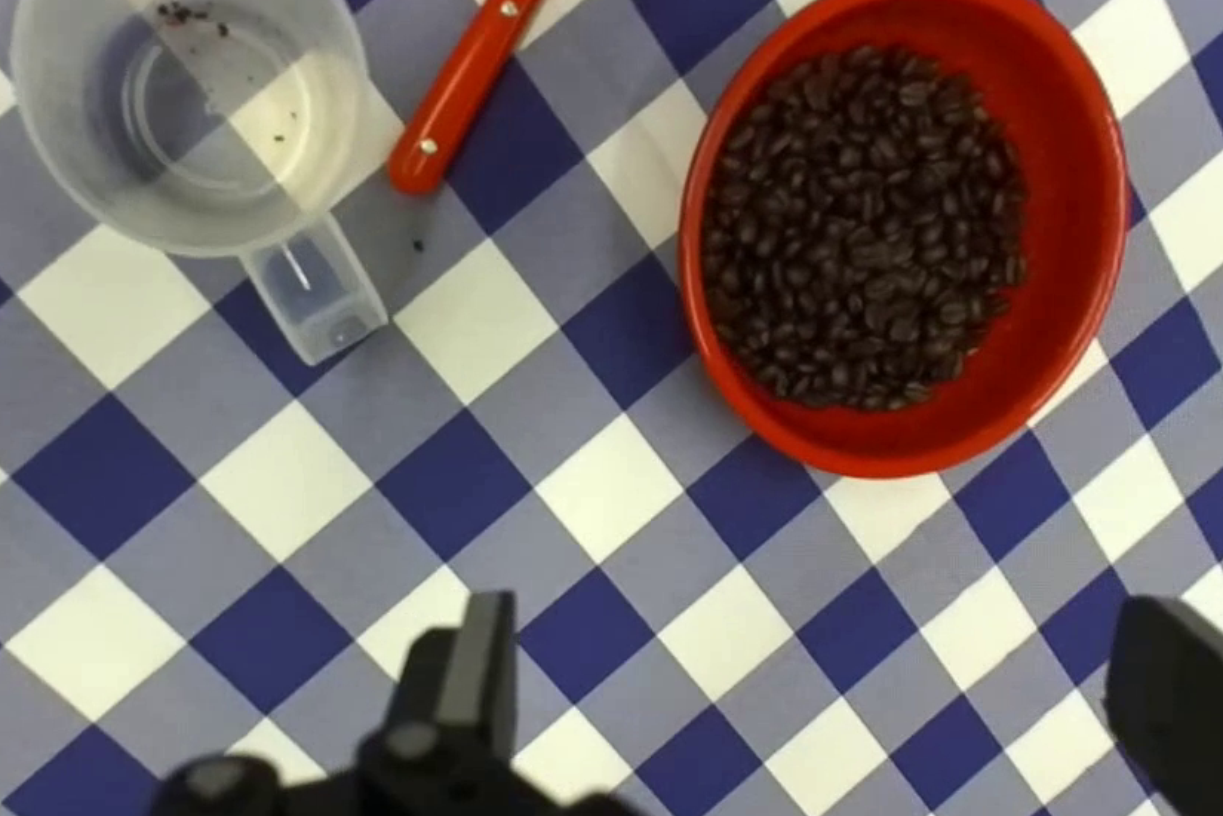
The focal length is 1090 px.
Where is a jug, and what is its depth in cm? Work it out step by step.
Pixel: (189, 199)
Edges: (55, 178), (358, 155)
Apparent span = √((358 - 55)² + (178 - 155)²) = 304 px
Physical span ≈ 9.2 cm
Distance = focal length · physical span / apparent span = 1090 · 9.2 / 304 = 33.0 cm
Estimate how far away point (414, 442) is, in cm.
38.4
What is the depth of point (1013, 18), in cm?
34.2
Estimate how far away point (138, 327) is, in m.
0.351
